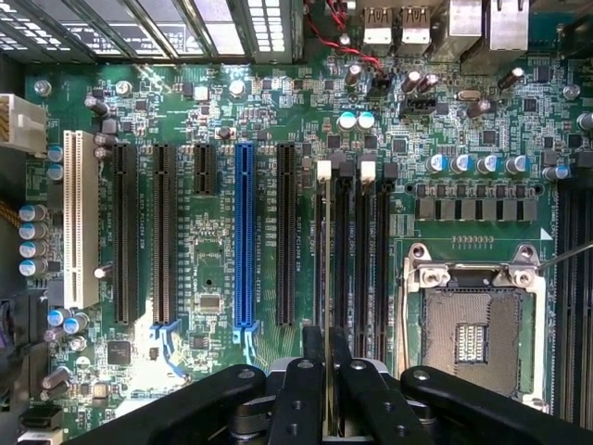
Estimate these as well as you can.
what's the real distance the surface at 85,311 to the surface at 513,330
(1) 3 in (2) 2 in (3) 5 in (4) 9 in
4
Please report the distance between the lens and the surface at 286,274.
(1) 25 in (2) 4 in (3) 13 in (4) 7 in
4
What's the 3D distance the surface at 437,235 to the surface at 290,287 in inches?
3 in
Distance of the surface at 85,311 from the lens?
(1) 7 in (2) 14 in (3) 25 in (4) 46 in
1
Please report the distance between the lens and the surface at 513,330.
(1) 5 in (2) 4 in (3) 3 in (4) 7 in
4
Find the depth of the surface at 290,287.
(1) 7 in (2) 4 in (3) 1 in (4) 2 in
1
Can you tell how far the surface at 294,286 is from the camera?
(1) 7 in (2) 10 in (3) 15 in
1
